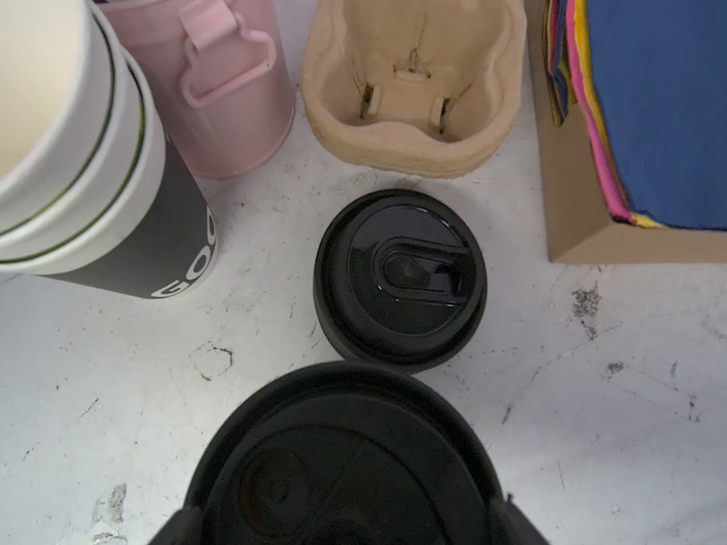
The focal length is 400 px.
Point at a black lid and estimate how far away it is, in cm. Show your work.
Location: (401, 265)
Edges: (316, 260), (485, 297)
Span in the image = √((485 - 316)² + (297 - 260)²) = 173 px
Real span ≈ 8.2 cm
Depth = focal length · real span / span in the image = 400 · 8.2 / 173 = 19.0 cm
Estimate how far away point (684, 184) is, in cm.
18.2
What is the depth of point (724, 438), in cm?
21.3
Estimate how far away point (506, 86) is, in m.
0.186
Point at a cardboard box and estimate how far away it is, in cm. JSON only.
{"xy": [589, 238], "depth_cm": 19.5}
